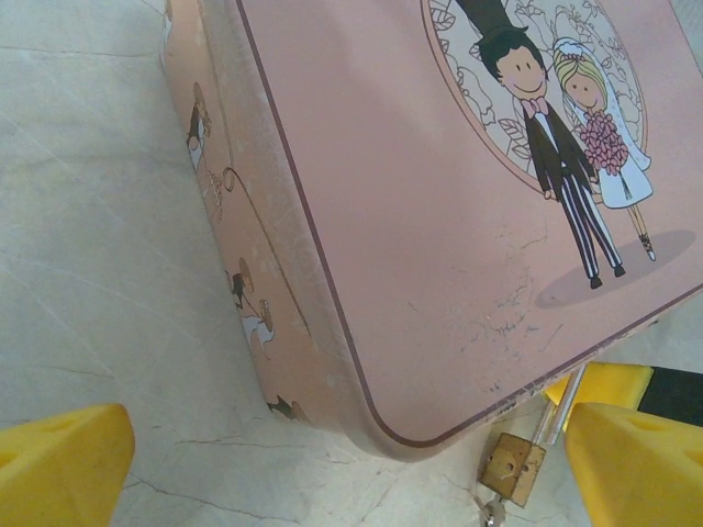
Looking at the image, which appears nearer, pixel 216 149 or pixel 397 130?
pixel 397 130

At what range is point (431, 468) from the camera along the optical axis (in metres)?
0.194

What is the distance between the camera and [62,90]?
0.532ft

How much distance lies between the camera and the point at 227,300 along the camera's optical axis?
172mm

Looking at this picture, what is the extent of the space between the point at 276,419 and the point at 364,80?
0.416ft

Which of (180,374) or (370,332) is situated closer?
(370,332)

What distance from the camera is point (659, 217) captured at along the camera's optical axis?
170 mm

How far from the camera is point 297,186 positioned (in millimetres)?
104

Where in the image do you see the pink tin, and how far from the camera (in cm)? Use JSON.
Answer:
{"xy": [439, 220], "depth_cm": 11.9}

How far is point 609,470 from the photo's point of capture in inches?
3.13

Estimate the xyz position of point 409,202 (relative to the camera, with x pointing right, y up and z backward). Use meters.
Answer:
(0.017, 0.017, -0.116)

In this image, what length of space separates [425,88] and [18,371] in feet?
0.511

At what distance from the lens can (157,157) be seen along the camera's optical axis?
0.566 ft

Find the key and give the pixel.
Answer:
(491,513)

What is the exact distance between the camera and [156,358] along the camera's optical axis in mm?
156

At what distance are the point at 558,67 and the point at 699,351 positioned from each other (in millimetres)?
275

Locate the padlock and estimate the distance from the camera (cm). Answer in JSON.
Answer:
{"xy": [513, 467], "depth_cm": 19.5}

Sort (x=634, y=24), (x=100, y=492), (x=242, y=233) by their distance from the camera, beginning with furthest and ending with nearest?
(x=634, y=24), (x=242, y=233), (x=100, y=492)

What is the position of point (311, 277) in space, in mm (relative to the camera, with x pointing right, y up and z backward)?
(-8, -3, -102)

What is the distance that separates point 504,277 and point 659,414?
3.79 inches
